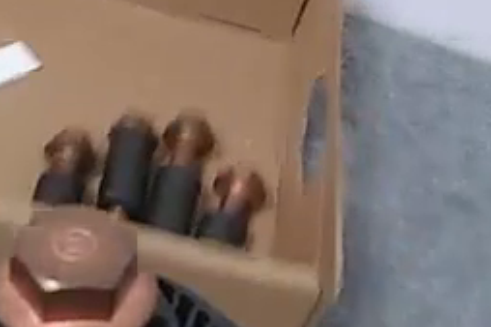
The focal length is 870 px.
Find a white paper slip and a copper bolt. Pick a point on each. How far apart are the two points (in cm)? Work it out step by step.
White paper slip: pixel (4, 64), depth ≈ 37.8 cm
Copper bolt: pixel (186, 138), depth ≈ 34.5 cm
Offset in the image plane ≈ 8.3 cm
Depth offset = 37.8 - 34.5 = 3.3 cm
Distance = √(offset in the image plane² + depth offset²) = √(8.3² + 3.3²) = 8.9 cm
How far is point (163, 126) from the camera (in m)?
0.369
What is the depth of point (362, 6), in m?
0.448
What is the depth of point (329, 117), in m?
0.310
